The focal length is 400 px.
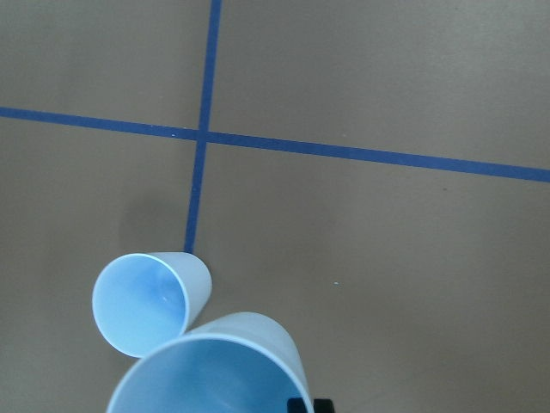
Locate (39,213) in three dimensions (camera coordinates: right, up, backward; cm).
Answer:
(-23.7, -0.9, -39.8)

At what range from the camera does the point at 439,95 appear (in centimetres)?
32.7

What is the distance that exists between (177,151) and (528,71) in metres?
0.303

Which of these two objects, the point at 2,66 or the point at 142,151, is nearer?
the point at 142,151

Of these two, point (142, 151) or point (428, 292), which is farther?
point (142, 151)

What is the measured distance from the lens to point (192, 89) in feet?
1.202

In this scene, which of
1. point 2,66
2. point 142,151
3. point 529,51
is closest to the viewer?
point 529,51

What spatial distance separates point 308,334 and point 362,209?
4.72 inches

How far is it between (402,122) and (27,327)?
0.415m

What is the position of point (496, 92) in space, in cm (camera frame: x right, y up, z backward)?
(17.9, 9.1, -31.9)

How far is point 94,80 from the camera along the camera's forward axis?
0.385m

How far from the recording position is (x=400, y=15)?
332 millimetres

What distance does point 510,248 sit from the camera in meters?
0.320

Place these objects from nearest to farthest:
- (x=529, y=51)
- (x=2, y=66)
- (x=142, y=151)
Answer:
(x=529, y=51), (x=142, y=151), (x=2, y=66)

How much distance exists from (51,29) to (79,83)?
0.063m

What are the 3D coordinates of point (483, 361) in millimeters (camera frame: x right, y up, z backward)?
(171, -129, -325)

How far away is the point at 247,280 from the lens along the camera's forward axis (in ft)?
1.180

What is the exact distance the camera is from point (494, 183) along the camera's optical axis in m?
0.321

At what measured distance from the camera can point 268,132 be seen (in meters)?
0.354

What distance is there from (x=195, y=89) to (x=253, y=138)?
0.071 meters

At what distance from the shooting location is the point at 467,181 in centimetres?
32.5

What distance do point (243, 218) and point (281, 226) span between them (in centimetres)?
3.6
